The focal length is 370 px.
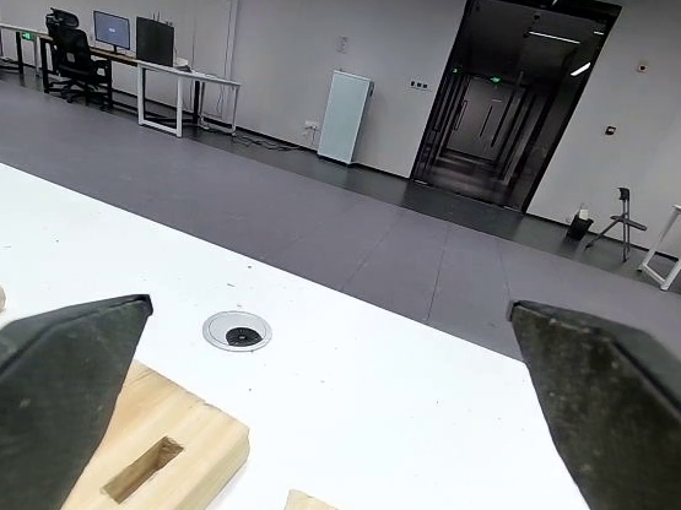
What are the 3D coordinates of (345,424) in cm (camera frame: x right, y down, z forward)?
(0.3, 11.8, 25.0)

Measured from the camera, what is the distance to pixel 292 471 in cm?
20.9

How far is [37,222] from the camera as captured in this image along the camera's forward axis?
407 millimetres

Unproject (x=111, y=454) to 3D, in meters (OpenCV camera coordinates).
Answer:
(-0.108, 0.094, 0.167)

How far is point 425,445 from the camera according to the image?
0.250m

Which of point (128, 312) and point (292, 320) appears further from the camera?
point (292, 320)

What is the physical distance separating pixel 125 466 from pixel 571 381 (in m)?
0.186

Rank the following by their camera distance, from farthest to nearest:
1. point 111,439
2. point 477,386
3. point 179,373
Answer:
point 477,386 > point 179,373 > point 111,439

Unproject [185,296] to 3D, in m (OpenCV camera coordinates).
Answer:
(-0.146, 0.039, 0.346)

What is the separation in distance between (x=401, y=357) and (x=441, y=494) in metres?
0.129

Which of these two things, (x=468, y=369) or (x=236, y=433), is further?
(x=468, y=369)

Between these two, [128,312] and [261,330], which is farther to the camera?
[261,330]

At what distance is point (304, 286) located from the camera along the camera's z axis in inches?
16.32

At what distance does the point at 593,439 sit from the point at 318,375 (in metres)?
0.242

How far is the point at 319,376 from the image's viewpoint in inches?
11.34

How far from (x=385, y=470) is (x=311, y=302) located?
0.193 metres

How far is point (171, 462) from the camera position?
17.1 centimetres

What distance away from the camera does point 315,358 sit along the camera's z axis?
30.7 centimetres

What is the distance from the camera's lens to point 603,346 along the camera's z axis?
0.209 feet

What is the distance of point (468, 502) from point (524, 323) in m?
0.189

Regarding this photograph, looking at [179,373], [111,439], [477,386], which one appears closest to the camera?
[111,439]

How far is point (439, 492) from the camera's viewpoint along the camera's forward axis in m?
0.220

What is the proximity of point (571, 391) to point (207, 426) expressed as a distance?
0.182m
